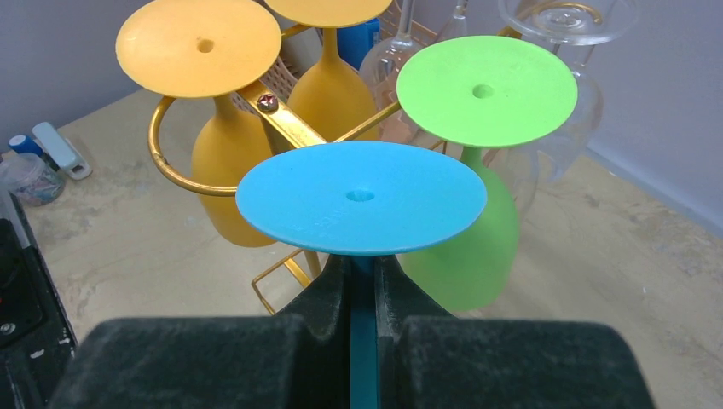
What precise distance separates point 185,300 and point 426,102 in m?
0.429

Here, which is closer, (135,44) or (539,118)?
(539,118)

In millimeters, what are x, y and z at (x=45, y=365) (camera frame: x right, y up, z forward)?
(-371, -178, 421)

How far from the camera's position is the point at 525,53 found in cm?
17.0

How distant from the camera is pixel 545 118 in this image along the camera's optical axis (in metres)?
0.146

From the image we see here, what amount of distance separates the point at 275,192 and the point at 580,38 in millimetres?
172

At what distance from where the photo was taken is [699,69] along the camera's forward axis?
0.430 metres

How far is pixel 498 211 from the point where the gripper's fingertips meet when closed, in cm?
10.4

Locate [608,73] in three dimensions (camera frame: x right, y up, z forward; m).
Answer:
(0.334, 0.191, 0.510)

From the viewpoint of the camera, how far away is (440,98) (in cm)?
15.9

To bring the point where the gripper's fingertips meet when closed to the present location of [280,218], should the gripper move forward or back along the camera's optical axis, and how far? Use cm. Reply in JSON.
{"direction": "back", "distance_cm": 4.9}

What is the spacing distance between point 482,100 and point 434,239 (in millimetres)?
89

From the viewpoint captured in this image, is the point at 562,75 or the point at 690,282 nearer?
the point at 562,75

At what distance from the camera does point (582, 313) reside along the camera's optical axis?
43.9cm

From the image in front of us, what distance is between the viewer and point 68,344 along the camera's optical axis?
434mm

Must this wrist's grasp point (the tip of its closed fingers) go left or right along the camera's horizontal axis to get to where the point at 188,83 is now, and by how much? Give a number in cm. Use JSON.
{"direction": "left", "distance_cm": 7.8}

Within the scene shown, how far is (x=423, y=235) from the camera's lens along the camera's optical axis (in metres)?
0.096

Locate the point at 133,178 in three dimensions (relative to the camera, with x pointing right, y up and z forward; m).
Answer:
(-0.368, 0.050, 0.574)

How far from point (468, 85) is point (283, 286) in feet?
1.225

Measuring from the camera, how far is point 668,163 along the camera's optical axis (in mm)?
517

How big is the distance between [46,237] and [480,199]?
0.642 meters

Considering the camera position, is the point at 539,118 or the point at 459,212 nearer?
the point at 459,212

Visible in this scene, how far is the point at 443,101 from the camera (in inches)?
6.22

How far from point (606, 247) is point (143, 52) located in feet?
1.774

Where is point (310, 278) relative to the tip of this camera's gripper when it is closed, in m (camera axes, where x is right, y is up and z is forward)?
(-0.072, -0.071, 0.322)

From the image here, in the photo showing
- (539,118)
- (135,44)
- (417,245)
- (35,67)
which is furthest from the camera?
(35,67)

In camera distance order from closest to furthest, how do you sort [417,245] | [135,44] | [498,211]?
[417,245] → [135,44] → [498,211]
